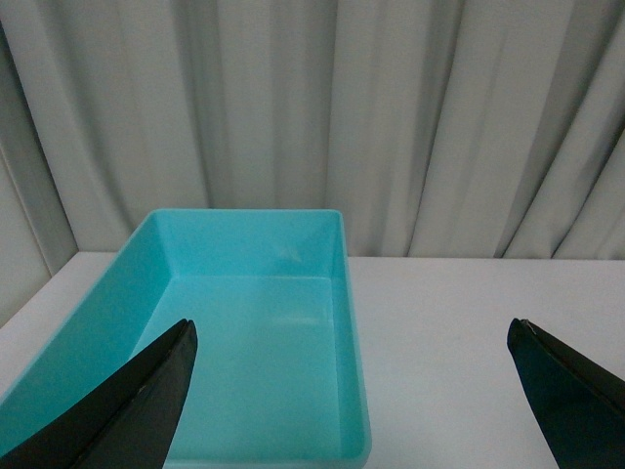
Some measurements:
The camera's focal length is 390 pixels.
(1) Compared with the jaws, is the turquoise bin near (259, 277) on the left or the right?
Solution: left
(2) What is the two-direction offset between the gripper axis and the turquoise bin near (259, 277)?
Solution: 8.0 centimeters to the left and 24.1 centimeters down
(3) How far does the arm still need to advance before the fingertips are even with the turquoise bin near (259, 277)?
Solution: 35.8 centimeters
